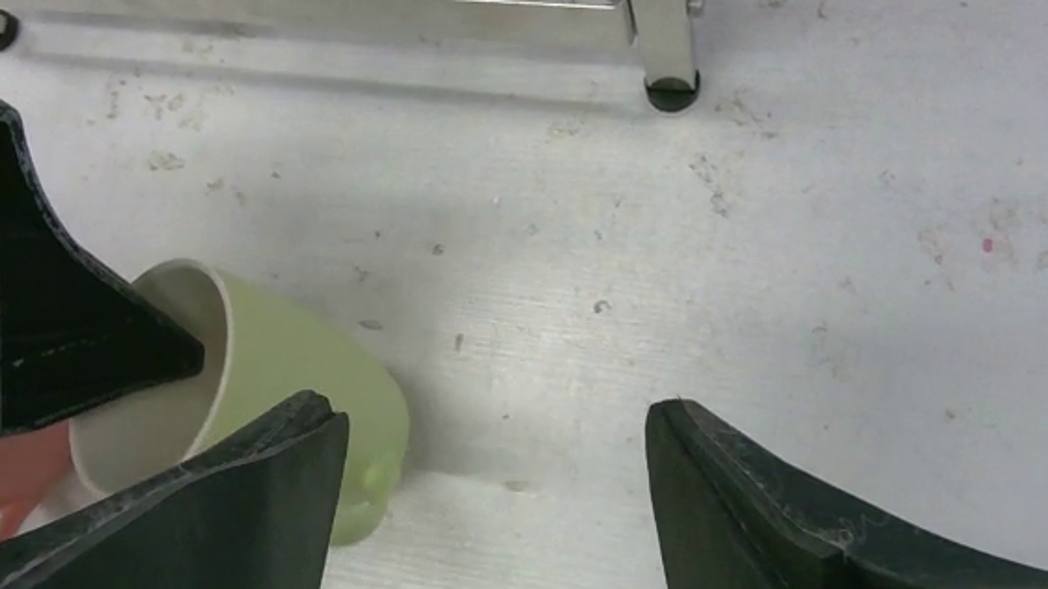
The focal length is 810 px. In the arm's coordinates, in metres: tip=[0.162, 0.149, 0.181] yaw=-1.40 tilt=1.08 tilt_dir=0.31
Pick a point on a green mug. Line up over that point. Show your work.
Green mug: at (278, 353)
Going straight down, the gripper lands at: (614, 441)
Error right in the image ≈ -0.092 m
Error up in the image ≈ 0.025 m
Image right, in the arm's axes = (cos(yaw), sin(yaw)) = (cos(-1.40), sin(-1.40)) = (0.170, -0.985)
Image up, in the arm's axes = (-sin(yaw), cos(yaw)) = (0.985, 0.170)
Move = error right × image right + error up × image up = -0.092 × (0.170, -0.985) + 0.025 × (0.985, 0.170) = (0.009, 0.095) m
Goal = tip + move = (0.162, 0.149) + (0.009, 0.095) = (0.171, 0.244) m
Distance to move = √(0.009² + 0.095²) = 0.095 m
Lined up to begin with (within 0.02 m)? 0.095 ≥ 0.02, so no
